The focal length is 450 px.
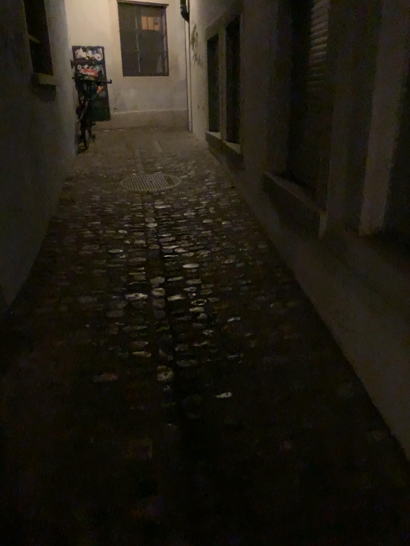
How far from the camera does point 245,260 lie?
2984 mm

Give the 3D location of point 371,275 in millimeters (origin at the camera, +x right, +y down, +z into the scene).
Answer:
(599, 29, 1612)

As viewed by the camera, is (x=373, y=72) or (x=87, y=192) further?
(x=87, y=192)

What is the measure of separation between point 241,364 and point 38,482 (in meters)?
0.93

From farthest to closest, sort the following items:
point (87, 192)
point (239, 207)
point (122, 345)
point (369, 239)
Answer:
point (87, 192) > point (239, 207) > point (122, 345) > point (369, 239)

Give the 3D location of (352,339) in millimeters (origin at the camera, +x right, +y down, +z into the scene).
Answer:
(616, 300, 1871)

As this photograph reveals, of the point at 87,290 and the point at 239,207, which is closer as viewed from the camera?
the point at 87,290

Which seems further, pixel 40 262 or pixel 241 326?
pixel 40 262

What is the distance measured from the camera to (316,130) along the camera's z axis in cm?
227

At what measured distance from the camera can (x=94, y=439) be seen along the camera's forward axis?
1642 millimetres

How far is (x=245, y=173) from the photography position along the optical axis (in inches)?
155

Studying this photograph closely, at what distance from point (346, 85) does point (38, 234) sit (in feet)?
7.31

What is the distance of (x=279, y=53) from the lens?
113 inches

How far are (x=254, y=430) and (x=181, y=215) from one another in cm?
248

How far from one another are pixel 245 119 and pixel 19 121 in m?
1.79

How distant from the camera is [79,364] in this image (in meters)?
2.03

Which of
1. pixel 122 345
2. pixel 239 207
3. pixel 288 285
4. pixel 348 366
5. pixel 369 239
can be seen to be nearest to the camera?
pixel 369 239

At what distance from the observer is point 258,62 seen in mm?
3215

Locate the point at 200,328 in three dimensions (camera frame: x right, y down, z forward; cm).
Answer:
(-2, 31, 230)

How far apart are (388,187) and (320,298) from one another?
29.4 inches

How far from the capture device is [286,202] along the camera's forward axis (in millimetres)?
2793

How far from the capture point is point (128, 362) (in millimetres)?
2061

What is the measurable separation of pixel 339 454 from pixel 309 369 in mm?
452
